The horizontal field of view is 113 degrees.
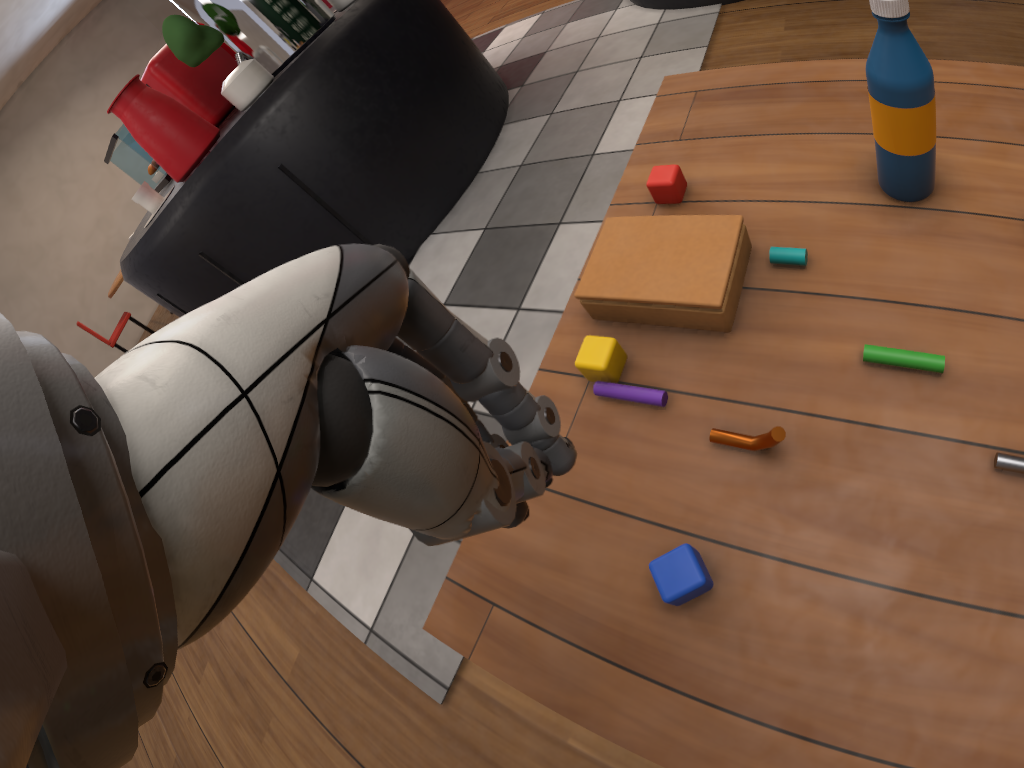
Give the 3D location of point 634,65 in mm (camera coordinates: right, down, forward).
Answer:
(587, -1525, 2116)

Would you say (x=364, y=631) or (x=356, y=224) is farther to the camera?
(x=356, y=224)

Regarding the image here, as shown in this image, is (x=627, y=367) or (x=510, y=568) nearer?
(x=510, y=568)

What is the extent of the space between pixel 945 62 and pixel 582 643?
2.231ft

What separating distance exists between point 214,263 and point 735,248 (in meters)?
2.21

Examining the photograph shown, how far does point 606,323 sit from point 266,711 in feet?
6.30

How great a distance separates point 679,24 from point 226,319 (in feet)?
9.46

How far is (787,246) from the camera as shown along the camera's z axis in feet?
1.24

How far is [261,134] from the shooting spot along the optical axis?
65.82 inches

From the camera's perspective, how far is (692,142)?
19.56 inches

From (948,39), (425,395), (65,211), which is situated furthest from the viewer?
(65,211)

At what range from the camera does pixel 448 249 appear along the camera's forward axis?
214.8cm

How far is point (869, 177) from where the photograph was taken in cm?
35.7

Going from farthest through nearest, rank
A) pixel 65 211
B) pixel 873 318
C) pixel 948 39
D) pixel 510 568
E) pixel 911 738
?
pixel 65 211 > pixel 948 39 > pixel 510 568 > pixel 873 318 > pixel 911 738

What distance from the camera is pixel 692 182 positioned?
47.0cm

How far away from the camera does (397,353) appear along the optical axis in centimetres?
16.0

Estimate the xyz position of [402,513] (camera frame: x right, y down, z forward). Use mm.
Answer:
(-22, 26, 100)

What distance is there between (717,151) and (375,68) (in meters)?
1.89

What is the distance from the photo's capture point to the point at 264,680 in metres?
1.58

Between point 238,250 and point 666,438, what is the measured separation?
2125 millimetres

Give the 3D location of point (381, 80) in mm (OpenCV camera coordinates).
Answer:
(-543, -1263, 1860)

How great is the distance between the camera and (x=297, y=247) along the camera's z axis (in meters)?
2.03

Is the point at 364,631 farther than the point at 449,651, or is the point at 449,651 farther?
the point at 364,631
